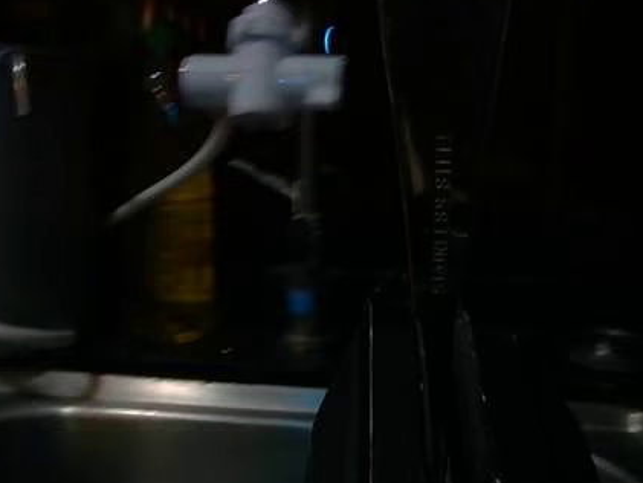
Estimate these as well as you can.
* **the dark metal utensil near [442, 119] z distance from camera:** 8.1 cm.
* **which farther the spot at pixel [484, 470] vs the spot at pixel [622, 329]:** The spot at pixel [622, 329].
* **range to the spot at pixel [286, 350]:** 50.0 cm.
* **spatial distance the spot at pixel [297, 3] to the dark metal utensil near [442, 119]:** 26.8 cm.
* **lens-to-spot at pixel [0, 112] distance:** 44.8 cm.
